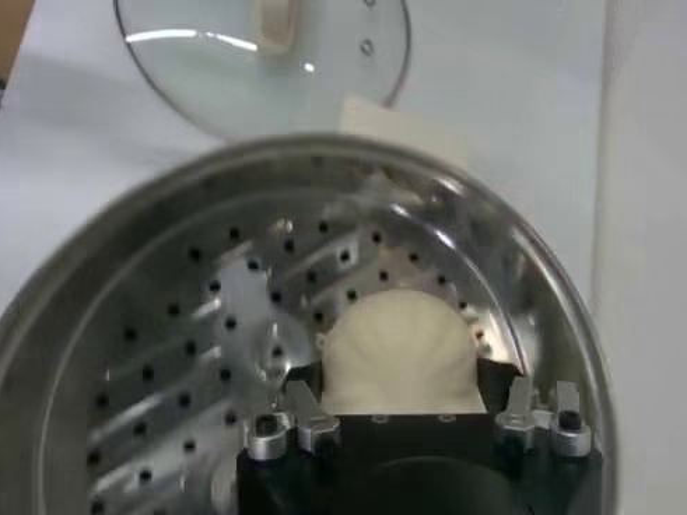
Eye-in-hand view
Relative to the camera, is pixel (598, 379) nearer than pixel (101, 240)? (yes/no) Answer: No
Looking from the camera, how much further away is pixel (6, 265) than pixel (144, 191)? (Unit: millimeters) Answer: 180
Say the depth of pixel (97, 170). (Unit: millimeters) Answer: 416
